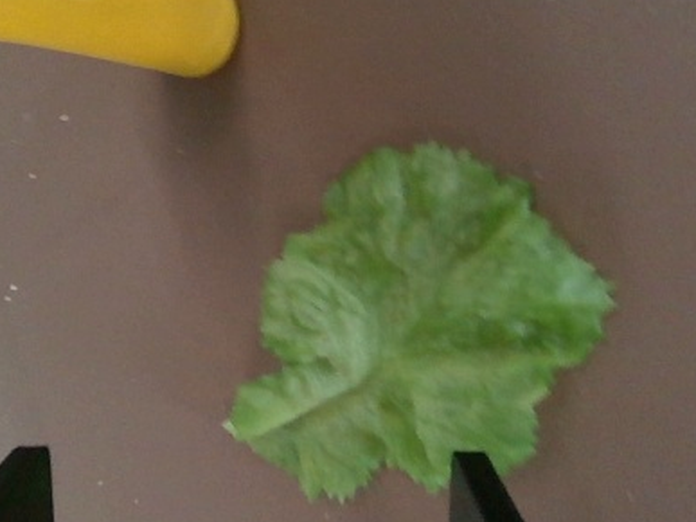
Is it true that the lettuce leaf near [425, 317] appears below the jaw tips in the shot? No.
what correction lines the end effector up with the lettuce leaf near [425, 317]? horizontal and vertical 5.6 cm to the right, then 1.2 cm up.
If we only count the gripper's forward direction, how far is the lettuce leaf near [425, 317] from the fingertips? 8.9 cm.
